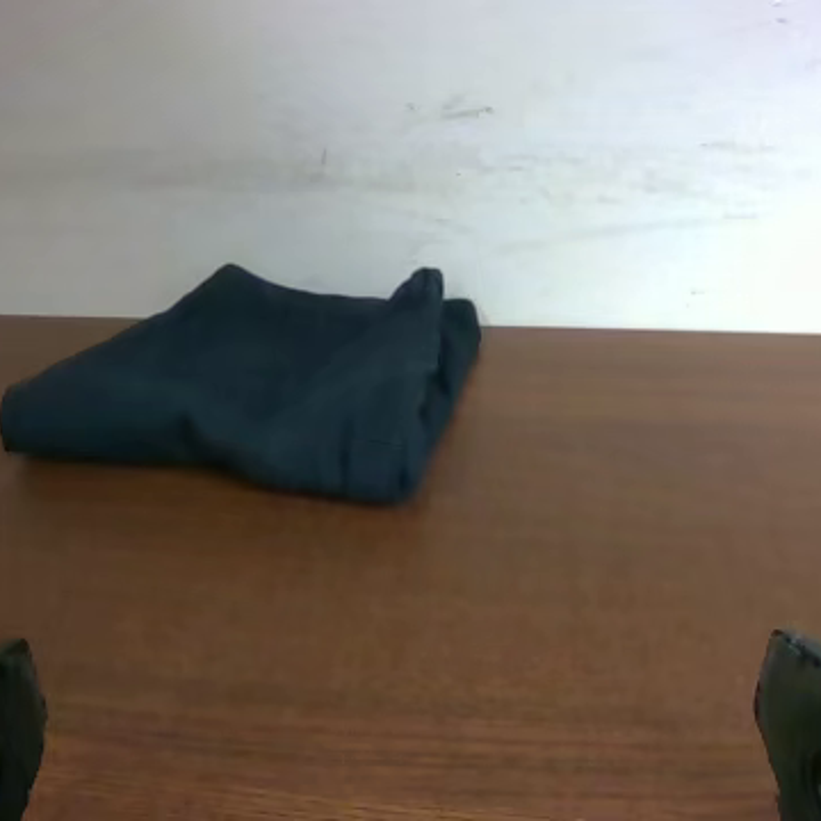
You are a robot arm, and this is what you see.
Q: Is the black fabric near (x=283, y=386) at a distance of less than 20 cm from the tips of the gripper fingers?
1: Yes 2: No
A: 2
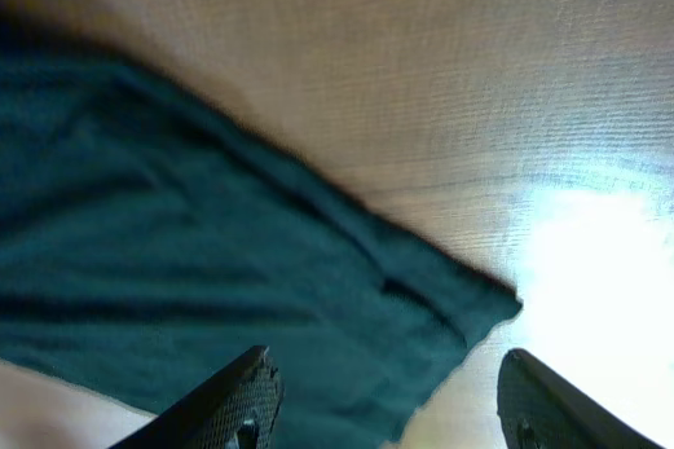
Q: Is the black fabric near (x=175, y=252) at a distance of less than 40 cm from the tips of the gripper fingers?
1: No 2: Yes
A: 2
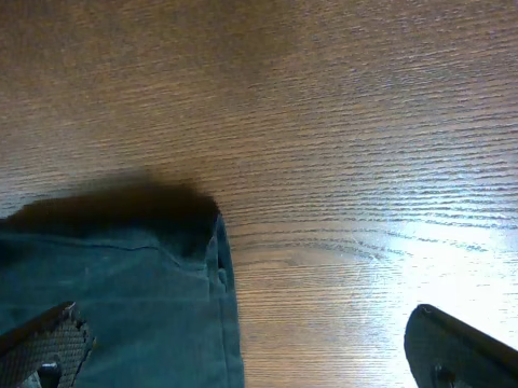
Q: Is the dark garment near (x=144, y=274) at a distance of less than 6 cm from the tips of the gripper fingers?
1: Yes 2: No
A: 2
